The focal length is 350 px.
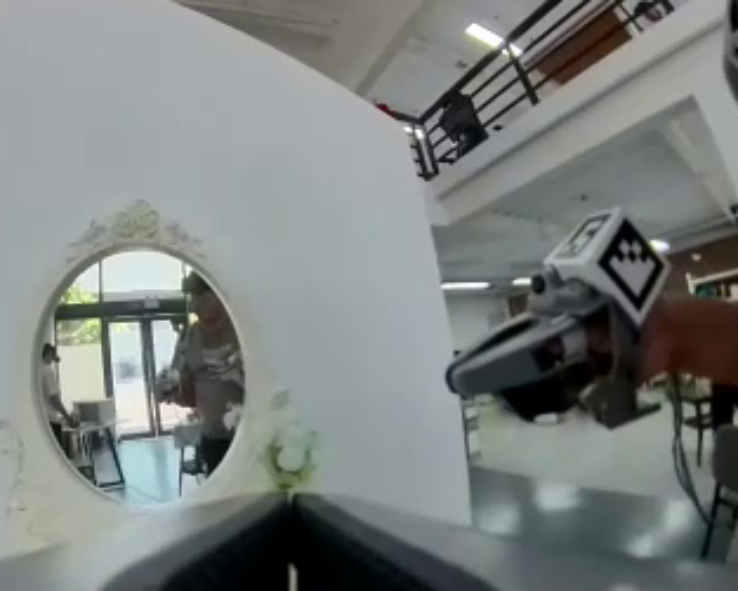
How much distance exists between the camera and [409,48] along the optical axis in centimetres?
474.5

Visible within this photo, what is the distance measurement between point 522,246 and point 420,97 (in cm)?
285.0

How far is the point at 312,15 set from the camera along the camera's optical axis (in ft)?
14.150

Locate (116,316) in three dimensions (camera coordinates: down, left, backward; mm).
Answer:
(43, 553, -656)

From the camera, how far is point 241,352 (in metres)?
0.781

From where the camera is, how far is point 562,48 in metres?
2.764

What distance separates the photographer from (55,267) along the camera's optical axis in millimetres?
557

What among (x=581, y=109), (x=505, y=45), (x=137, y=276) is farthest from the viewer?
(x=505, y=45)

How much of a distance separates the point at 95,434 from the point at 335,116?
1.171 m

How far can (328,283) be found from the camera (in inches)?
37.40

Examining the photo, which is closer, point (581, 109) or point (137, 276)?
point (137, 276)

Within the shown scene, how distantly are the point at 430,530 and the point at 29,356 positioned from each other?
0.796m

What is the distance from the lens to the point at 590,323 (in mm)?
260

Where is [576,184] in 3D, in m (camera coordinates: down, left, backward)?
(-1.060, -2.030, -3.316)

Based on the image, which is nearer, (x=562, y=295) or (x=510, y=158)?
(x=562, y=295)

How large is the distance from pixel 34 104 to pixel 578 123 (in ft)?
10.605

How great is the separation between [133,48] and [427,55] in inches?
208.61

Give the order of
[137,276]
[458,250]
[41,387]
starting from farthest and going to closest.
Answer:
[458,250] → [137,276] → [41,387]

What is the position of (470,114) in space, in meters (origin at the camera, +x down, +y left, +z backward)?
(-1.859, -1.099, -3.557)

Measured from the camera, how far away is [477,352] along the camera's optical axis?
0.978 feet

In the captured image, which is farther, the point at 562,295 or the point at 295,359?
the point at 295,359

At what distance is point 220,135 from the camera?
869 millimetres

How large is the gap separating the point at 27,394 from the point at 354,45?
559.4 centimetres
